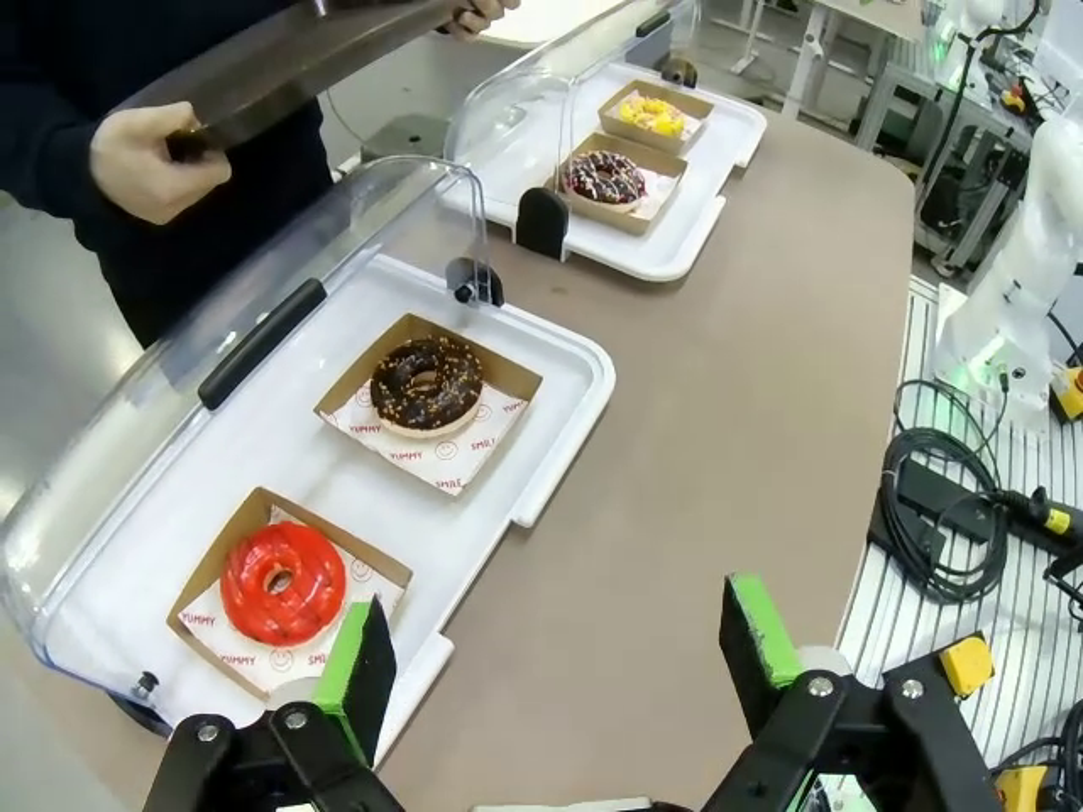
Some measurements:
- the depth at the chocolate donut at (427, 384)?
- From the look of it, the chocolate donut at (427, 384) is 19.4 inches from the camera.
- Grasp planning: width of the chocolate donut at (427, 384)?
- The width across the chocolate donut at (427, 384) works out to 3.6 inches.
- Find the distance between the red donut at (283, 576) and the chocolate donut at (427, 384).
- The red donut at (283, 576) and the chocolate donut at (427, 384) are 7.5 inches apart.
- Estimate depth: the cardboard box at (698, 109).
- The camera's distance to the cardboard box at (698, 109) comes out to 31.9 inches.
